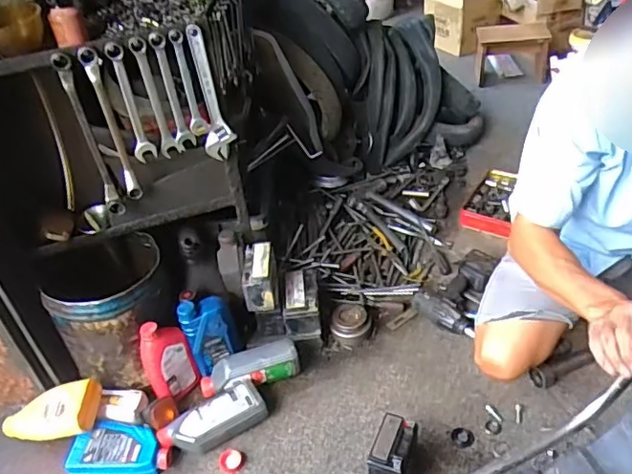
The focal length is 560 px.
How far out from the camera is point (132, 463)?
116.7 centimetres

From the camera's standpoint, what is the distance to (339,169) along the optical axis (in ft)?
5.960

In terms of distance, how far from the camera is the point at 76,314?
45.70 inches

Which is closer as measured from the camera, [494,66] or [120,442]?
[120,442]

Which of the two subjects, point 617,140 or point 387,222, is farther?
point 387,222

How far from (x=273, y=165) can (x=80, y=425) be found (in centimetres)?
85.1

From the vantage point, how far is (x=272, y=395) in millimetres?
1303

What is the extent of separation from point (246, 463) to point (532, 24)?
6.607 ft

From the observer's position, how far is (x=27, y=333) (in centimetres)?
126.5

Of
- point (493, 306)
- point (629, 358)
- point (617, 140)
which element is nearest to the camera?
point (629, 358)

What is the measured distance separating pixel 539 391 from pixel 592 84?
27.41 inches

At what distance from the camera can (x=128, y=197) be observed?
1218mm

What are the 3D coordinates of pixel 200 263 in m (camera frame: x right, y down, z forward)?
(-0.282, 0.064, 1.366)

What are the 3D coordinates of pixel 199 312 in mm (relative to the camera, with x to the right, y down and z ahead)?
(-261, 168, 1256)

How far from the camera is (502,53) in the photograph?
93.04 inches

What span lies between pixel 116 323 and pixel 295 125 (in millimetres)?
819

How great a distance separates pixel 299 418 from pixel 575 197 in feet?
2.424

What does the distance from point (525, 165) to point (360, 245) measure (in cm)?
69.9

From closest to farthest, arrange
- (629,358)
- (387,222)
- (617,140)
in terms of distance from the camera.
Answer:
(629,358) → (617,140) → (387,222)

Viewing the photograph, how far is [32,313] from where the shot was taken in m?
1.260

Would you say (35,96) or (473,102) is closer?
(35,96)

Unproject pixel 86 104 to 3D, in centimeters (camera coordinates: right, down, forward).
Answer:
(-43.4, -25.1, 106.3)

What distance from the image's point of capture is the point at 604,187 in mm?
941
